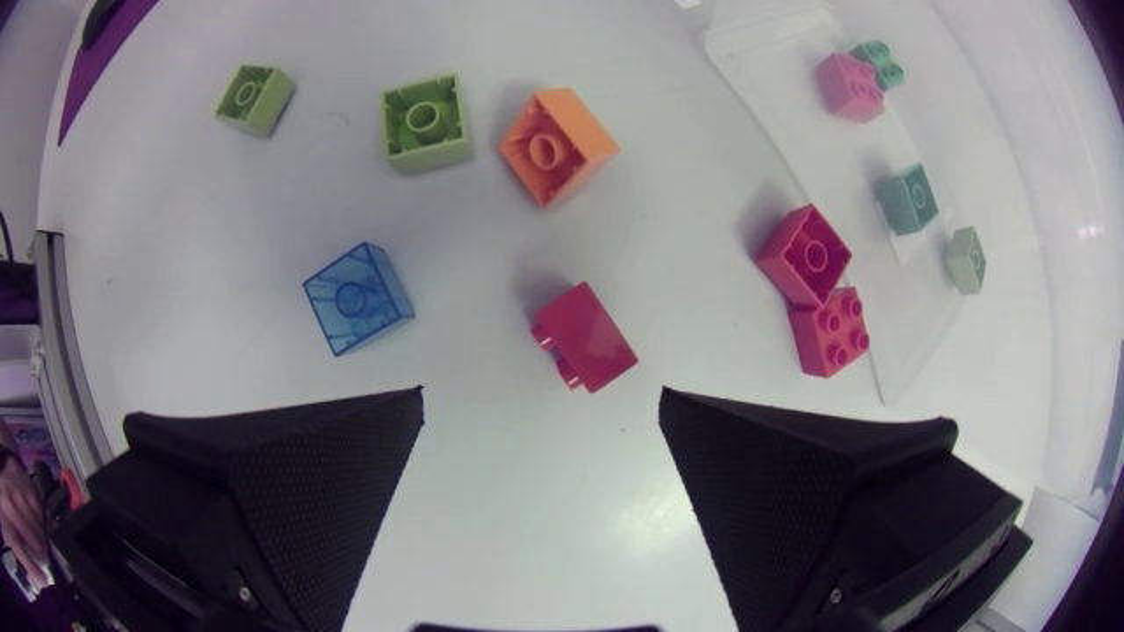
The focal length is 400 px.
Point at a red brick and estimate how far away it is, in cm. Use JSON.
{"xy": [585, 334], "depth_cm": 12.5}
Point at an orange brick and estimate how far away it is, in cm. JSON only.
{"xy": [557, 148], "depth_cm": 13.1}
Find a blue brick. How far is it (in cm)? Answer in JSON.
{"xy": [359, 297], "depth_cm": 13.4}
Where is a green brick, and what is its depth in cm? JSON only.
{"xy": [427, 122], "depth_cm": 14.5}
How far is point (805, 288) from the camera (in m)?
0.136
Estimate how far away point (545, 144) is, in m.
0.138
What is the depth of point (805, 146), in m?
0.162
